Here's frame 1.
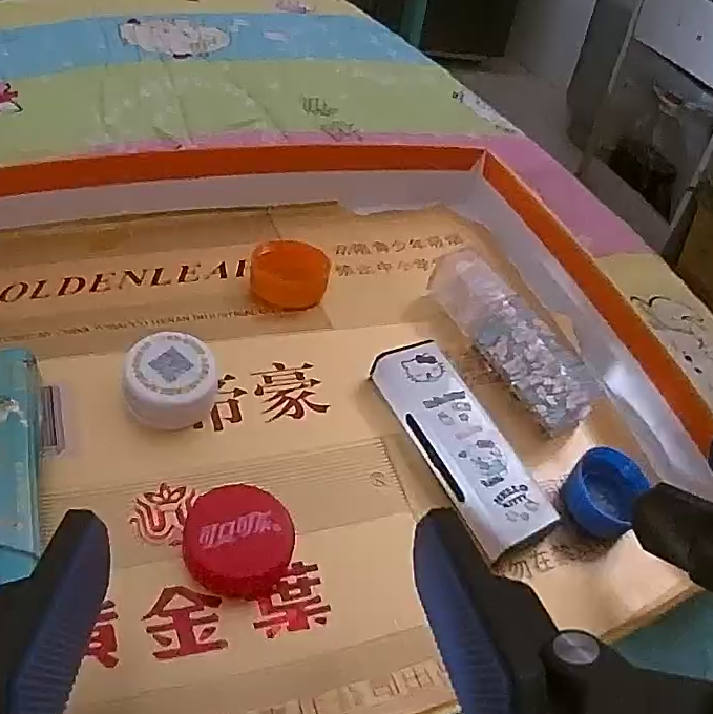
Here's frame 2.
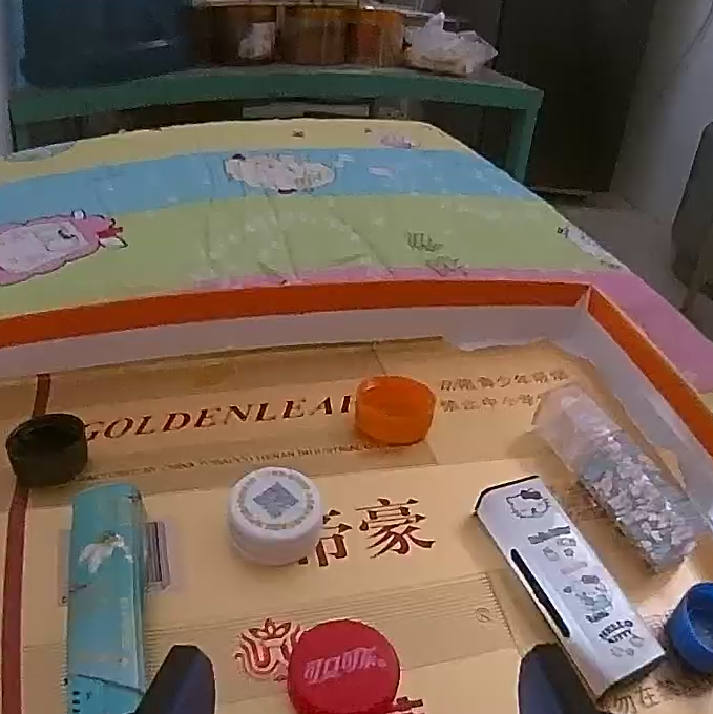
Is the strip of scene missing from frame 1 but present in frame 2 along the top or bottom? top
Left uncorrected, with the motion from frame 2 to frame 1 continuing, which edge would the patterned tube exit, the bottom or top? top
